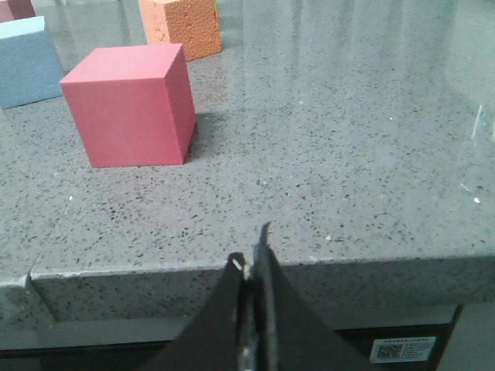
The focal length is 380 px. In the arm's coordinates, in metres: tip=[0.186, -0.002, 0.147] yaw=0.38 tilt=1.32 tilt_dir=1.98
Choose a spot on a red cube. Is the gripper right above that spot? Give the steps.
Red cube: pixel (131, 104)
Where the gripper would land: (268, 358)
Gap right in the picture ≈ -0.070 m
Gap up in the picture ≈ 0.131 m
Picture right, in the arm's axes = (cos(yaw), sin(yaw)) = (cos(0.38), sin(0.38)) = (0.929, 0.371)
Picture up, in the arm's axes = (-sin(yaw), cos(yaw)) = (-0.371, 0.929)
Move = gap right · picture right + gap up · picture up = -0.070 · (0.929, 0.371) + 0.131 · (-0.371, 0.929) = (-0.114, 0.096) m
Goal = tip + move = (0.186, -0.002) + (-0.114, 0.096) = (0.072, 0.094) m
Distance to move = √((-0.114)² + 0.096²) = 0.149 m
Lined up (within 0.02 m)? 0.149 ≥ 0.02, so no
